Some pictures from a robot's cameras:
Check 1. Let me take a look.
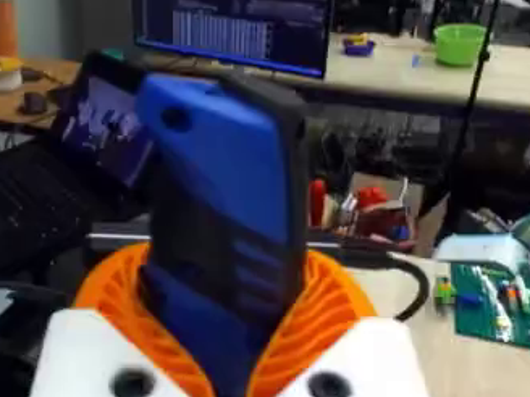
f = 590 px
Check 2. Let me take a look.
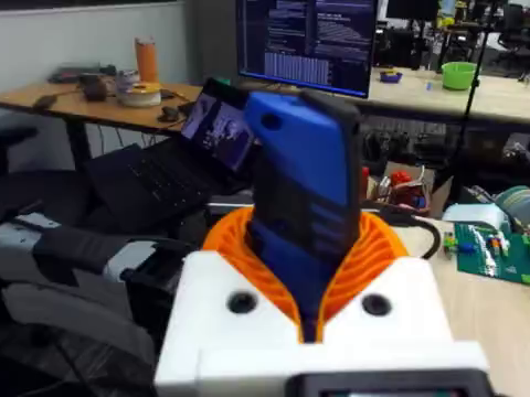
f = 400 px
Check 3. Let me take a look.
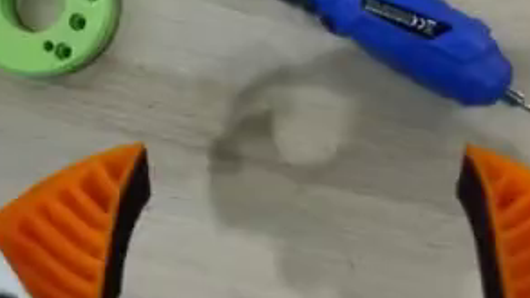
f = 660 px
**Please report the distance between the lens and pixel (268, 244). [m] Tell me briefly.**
Approximately 0.41 m.

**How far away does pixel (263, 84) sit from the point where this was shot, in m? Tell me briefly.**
0.40 m, roughly.

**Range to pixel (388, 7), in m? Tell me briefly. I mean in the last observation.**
0.35 m from the camera.

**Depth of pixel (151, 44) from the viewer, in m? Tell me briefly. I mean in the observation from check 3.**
0.40 m from the camera.

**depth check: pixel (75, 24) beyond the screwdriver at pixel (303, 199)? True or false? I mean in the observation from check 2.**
true

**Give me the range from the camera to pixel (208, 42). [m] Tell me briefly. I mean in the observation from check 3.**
Its depth is about 0.40 m.

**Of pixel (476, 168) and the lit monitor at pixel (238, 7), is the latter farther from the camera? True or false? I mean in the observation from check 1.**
false

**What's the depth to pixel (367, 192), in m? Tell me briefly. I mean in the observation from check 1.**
Close to 1.20 m.

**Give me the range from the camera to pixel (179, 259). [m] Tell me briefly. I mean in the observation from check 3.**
Pixel (179, 259) sits about 0.41 m away.

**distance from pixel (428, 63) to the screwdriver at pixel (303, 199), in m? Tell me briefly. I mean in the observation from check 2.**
That's roughly 4.88 m.

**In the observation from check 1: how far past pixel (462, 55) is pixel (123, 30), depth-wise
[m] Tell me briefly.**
Just about 0.94 m.

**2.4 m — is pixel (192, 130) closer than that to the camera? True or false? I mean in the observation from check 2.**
true

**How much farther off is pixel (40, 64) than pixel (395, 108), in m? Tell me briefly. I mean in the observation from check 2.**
It's 0.30 m deeper.

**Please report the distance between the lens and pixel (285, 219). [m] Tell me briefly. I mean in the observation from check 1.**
Roughly 0.15 m from the viewpoint.

